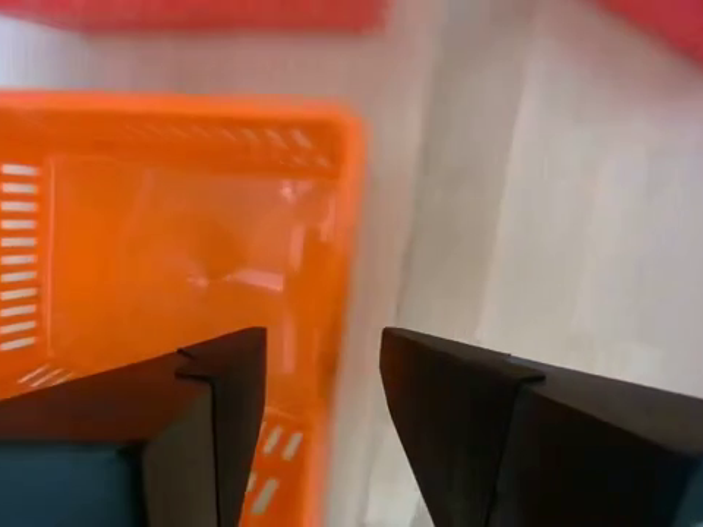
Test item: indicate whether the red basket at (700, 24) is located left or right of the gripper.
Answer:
right
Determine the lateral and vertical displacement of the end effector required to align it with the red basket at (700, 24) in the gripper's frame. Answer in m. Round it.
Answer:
right by 0.18 metres, then up by 0.09 metres
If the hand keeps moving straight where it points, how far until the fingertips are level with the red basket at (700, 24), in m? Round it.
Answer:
approximately 0.15 metres
